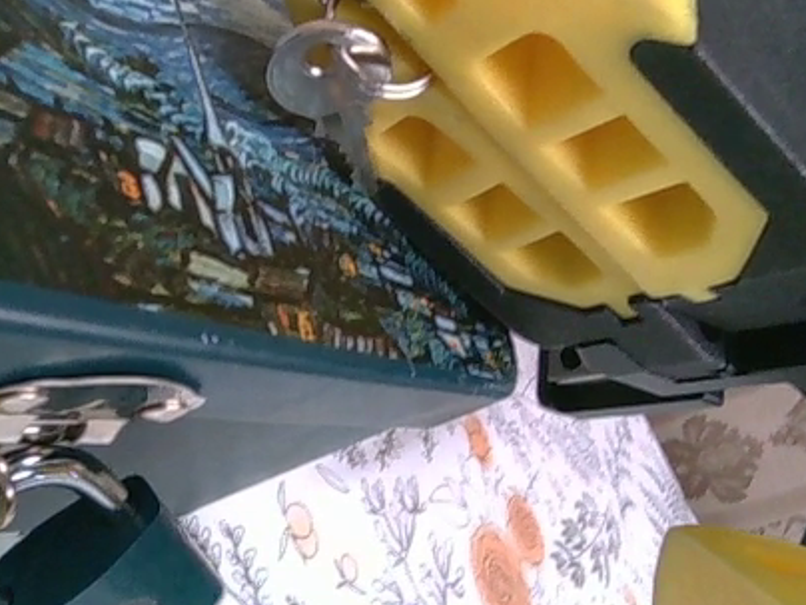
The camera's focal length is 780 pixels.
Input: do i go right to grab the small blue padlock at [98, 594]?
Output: no
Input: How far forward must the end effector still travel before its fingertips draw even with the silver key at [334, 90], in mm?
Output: 24 millimetres
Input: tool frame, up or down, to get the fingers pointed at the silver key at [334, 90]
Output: up
